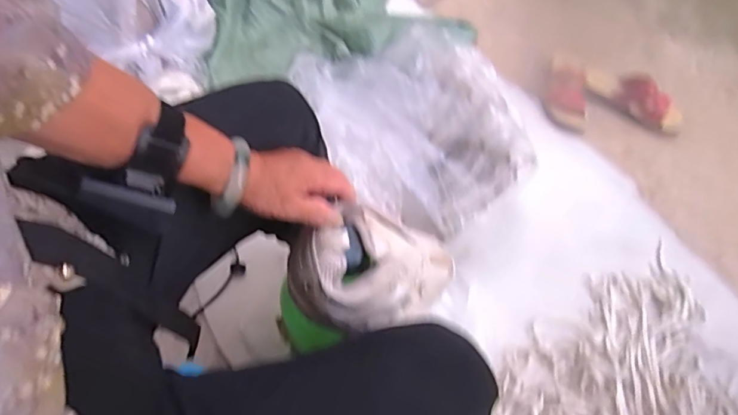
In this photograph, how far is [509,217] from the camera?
89.1cm

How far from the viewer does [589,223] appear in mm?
897

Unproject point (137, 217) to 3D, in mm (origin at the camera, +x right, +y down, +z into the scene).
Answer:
(-180, 8, 370)

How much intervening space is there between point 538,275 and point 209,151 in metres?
0.65

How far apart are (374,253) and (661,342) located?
0.60 meters

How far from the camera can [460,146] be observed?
2.742ft

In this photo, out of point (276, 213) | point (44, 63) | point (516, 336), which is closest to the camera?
point (44, 63)

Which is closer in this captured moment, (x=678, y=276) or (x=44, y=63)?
(x=44, y=63)

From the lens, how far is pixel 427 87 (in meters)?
0.84

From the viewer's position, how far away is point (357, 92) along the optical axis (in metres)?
0.86

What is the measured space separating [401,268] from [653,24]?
3.930 feet

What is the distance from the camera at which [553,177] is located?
92.9 centimetres

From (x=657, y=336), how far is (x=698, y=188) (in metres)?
0.37

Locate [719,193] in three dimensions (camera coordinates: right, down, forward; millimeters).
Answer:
(709, -28, 967)

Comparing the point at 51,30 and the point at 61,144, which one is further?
the point at 61,144

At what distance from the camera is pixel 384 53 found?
95.5 cm

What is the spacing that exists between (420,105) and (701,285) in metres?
0.59

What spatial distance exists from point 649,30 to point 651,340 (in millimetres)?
882

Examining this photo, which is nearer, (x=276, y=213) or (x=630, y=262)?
(x=276, y=213)

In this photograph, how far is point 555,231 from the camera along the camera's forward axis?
0.88 meters

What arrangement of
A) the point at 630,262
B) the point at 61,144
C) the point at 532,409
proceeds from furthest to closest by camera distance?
the point at 630,262, the point at 532,409, the point at 61,144

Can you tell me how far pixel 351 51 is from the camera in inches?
40.79

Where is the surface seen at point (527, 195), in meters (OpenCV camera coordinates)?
(0.302, -0.023, 0.911)
